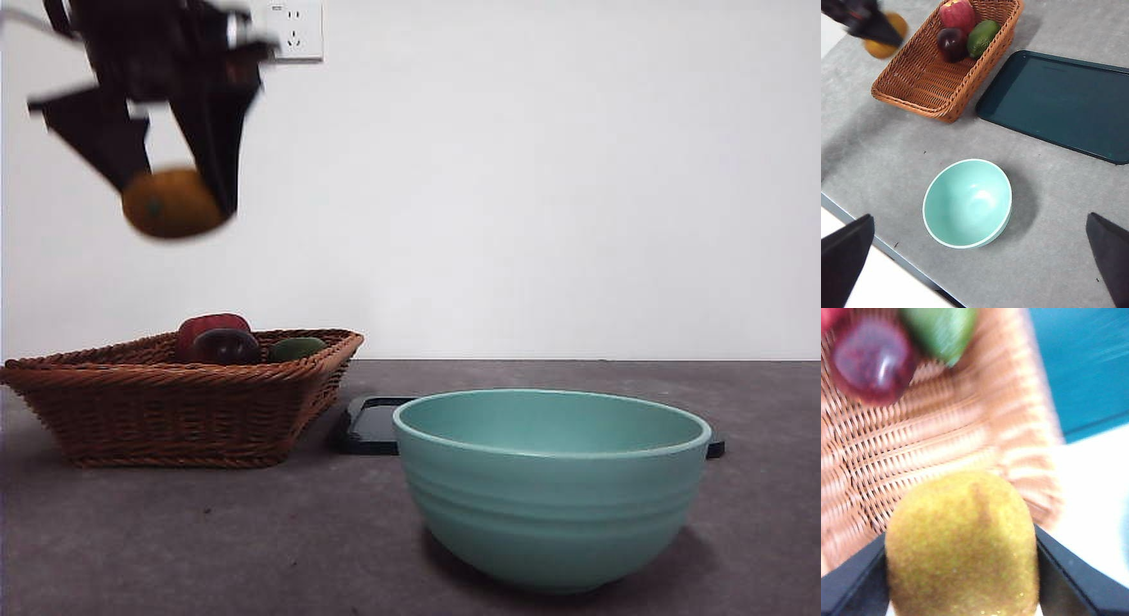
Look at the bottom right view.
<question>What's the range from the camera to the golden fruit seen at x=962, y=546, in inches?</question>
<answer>3</answer>
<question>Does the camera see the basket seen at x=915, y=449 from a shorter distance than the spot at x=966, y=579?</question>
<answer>No</answer>
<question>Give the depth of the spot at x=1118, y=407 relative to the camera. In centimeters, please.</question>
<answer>29</answer>
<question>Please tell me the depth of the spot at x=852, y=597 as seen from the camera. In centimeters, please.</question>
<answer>8</answer>
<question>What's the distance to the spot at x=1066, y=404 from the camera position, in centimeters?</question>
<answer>28</answer>
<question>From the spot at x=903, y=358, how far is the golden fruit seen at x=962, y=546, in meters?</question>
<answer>0.16</answer>
